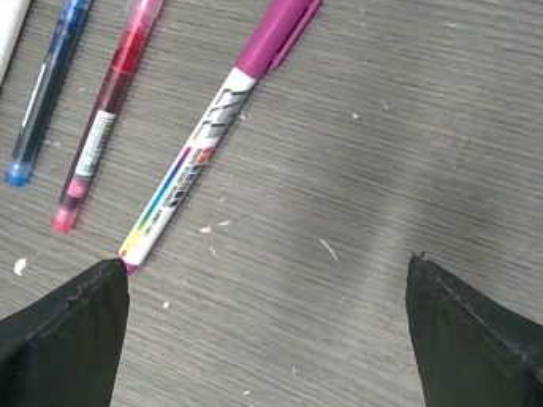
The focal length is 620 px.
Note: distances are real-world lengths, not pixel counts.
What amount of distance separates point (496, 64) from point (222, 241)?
4.80 inches

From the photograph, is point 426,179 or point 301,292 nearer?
point 426,179

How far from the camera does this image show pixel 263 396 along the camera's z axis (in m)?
0.252

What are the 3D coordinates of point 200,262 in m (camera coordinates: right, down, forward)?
(-0.029, 0.024, 0.257)

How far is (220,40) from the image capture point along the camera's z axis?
243mm

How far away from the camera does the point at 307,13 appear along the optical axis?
8.84 inches

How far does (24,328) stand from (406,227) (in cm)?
15.3

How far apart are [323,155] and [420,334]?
4.23 inches

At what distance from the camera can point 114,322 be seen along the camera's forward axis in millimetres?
139

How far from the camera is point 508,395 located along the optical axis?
84mm

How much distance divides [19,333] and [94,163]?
17.5 cm

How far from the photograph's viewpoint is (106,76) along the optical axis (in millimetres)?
254

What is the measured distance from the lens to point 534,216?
0.208 m

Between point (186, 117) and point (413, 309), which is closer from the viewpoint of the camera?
point (413, 309)

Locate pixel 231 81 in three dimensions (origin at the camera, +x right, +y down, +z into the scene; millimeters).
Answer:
(-15, -46, 233)

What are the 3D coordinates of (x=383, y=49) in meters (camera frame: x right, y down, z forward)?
(0.040, -0.055, 0.221)

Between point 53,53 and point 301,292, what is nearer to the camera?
point 301,292

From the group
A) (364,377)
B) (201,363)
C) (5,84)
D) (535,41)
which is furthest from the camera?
(5,84)

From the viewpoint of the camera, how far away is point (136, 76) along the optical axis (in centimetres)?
25.8

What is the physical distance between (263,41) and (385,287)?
0.100m

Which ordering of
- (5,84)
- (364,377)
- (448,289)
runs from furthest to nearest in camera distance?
(5,84), (364,377), (448,289)

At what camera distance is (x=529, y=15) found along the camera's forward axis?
0.665ft

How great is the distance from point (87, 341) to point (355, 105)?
141 millimetres
